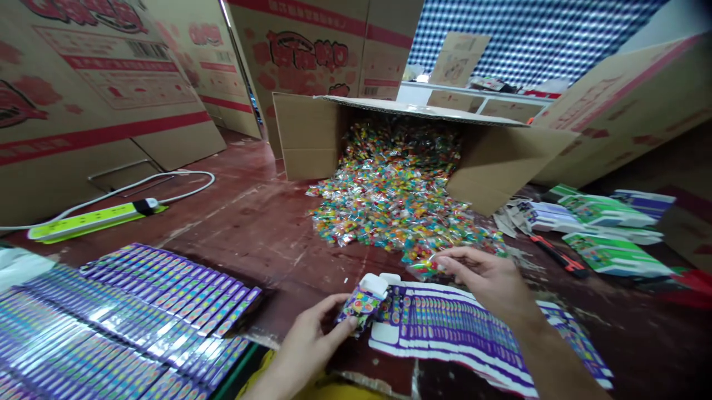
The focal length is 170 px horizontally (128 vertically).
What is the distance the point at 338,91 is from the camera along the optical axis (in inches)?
28.30

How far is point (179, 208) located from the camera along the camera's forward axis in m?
0.496

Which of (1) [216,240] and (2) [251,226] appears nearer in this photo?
(1) [216,240]

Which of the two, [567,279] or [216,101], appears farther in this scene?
[216,101]

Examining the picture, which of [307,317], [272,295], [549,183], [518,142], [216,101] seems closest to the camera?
[307,317]

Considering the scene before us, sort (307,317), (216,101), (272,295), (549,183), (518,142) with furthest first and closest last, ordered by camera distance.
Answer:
1. (216,101)
2. (549,183)
3. (518,142)
4. (272,295)
5. (307,317)

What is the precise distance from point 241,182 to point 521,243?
0.951 meters

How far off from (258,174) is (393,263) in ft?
2.095

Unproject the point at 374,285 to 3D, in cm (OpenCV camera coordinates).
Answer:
(2.4, 19.4, 29.3)

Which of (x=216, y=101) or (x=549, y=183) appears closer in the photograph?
(x=549, y=183)

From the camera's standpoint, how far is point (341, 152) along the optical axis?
617mm

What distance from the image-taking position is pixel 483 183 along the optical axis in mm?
504

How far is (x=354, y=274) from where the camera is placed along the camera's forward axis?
1.264 ft

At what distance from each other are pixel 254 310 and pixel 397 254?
1.038ft

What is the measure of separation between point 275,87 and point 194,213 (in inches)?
22.91

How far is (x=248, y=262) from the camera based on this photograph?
38.3cm

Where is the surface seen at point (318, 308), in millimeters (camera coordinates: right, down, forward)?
(-59, 208, 249)

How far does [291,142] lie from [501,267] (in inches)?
21.77

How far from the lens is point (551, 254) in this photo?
1.597ft

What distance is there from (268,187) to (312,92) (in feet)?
1.731

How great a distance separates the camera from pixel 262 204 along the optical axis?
21.35 inches

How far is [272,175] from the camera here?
686 mm

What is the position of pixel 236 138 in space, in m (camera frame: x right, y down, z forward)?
(-0.685, -0.441, 0.966)
